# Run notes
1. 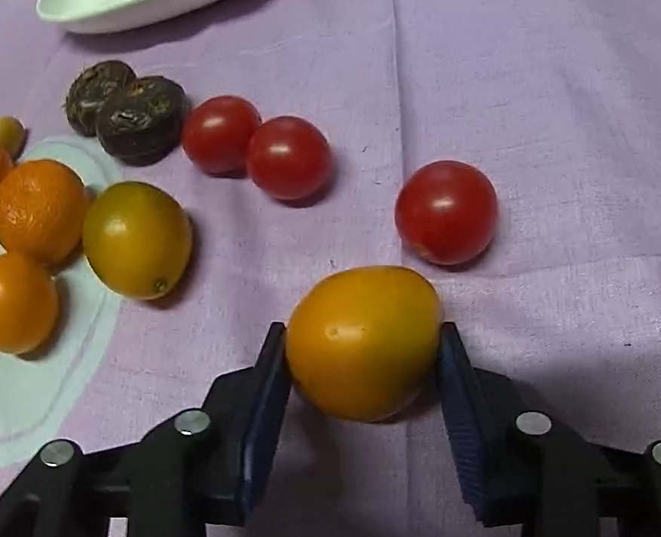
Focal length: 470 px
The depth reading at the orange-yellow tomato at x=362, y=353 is 10 cm.
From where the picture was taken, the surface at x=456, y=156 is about 15 cm away.
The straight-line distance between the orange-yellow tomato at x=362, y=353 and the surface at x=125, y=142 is 14 cm.
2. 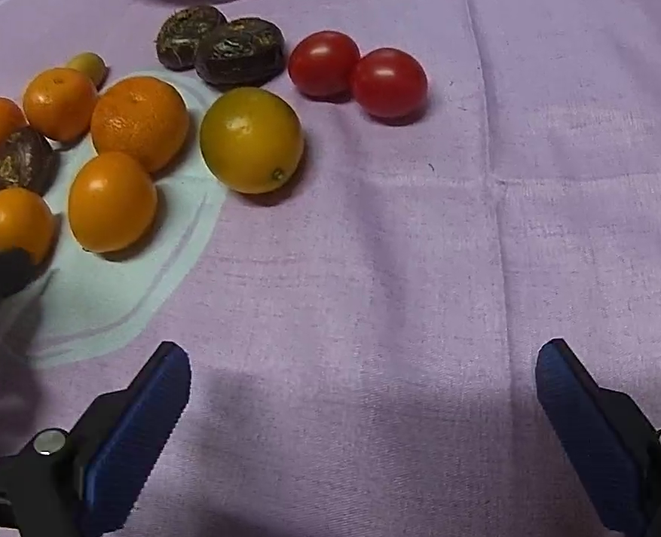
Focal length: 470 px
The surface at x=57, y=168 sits 21 cm from the camera.
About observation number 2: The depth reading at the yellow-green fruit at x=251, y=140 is 15 cm.
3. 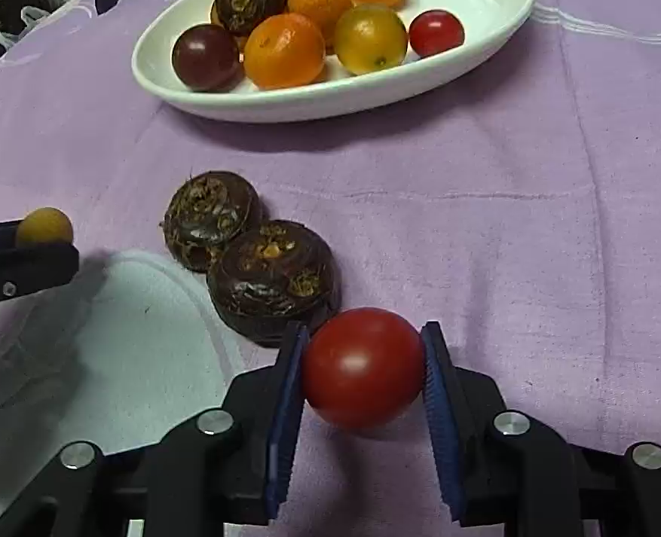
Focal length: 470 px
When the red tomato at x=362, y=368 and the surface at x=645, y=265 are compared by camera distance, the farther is the surface at x=645, y=265.
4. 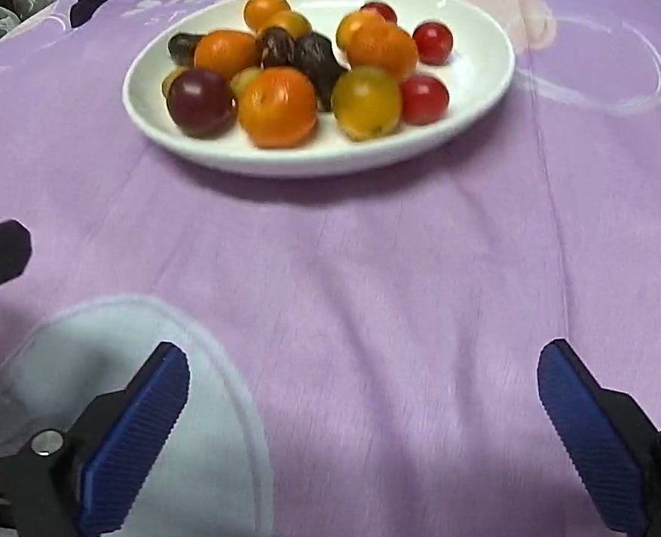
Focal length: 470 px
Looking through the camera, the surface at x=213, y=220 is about 23 cm away.
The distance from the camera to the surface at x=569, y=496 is 13 cm.
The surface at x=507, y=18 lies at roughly 32 cm from the camera.
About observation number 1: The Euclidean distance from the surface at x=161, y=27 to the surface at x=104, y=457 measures 25 cm.
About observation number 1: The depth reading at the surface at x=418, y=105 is 17 cm.
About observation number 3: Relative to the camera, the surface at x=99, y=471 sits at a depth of 7 cm.
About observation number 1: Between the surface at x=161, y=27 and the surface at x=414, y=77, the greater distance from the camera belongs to the surface at x=161, y=27.
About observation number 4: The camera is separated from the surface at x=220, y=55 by 26 cm.
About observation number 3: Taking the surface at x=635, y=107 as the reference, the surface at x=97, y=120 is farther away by 10 cm.
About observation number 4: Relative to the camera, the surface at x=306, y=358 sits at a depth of 18 cm.
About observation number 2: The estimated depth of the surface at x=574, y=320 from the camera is 12 cm.
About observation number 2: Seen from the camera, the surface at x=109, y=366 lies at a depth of 15 cm.
